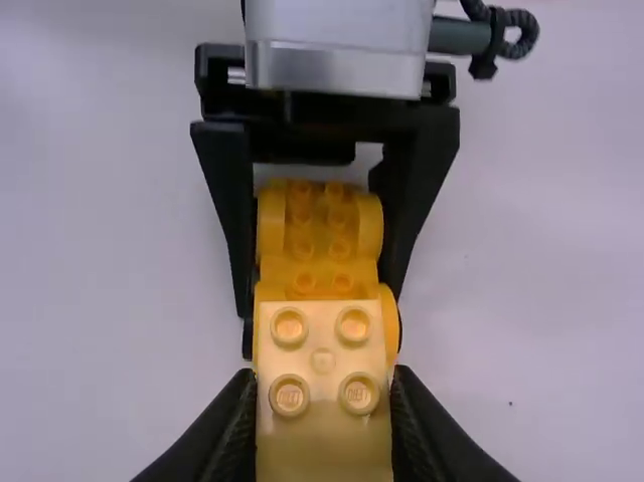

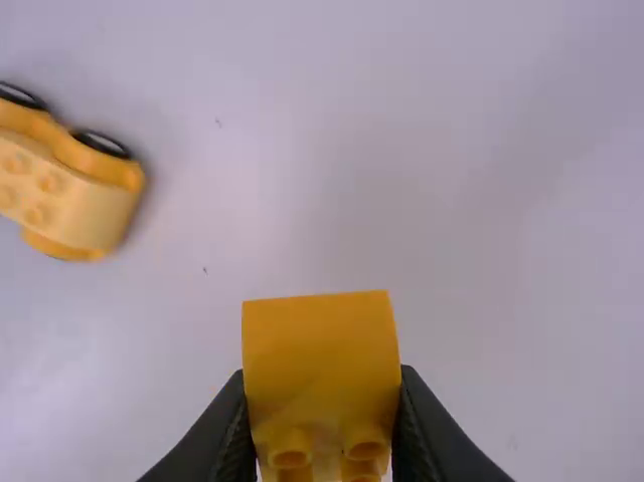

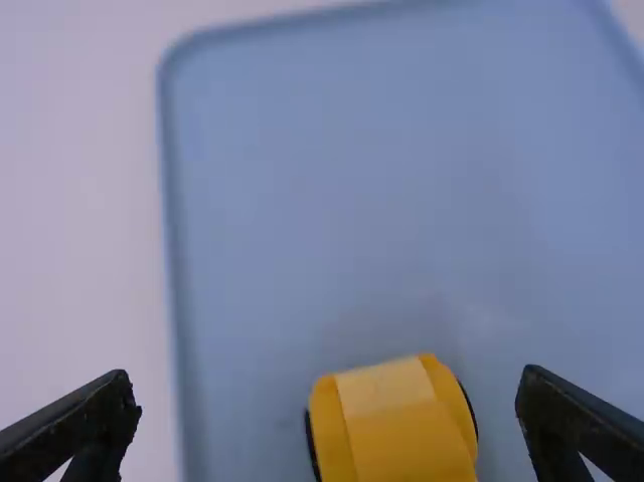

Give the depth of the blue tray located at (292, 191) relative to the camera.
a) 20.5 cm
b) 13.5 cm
a
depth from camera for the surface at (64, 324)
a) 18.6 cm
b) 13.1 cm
a
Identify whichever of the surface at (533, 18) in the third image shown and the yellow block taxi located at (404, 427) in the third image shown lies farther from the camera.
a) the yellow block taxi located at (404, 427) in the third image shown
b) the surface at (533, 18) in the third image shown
b
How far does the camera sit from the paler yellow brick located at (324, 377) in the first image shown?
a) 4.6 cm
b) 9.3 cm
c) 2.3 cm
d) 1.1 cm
b
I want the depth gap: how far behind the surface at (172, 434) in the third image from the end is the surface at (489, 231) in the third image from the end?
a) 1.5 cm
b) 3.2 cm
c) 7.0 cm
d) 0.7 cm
c
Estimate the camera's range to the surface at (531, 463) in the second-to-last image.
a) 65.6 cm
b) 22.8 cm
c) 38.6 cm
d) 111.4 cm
b
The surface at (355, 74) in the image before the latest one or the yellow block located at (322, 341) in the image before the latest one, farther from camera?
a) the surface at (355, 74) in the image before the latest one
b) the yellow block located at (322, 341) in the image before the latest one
a
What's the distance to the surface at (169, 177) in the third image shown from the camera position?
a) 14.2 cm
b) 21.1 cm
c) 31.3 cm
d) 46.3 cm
b
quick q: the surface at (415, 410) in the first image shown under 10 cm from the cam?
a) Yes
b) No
a
